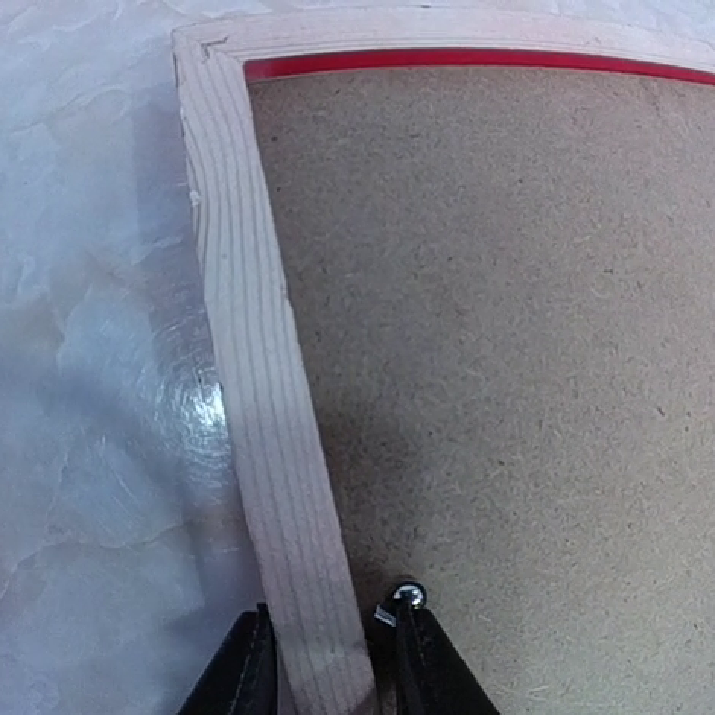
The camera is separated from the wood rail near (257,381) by 10 cm.
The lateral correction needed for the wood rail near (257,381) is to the left.
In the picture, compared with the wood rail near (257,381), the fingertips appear lower.
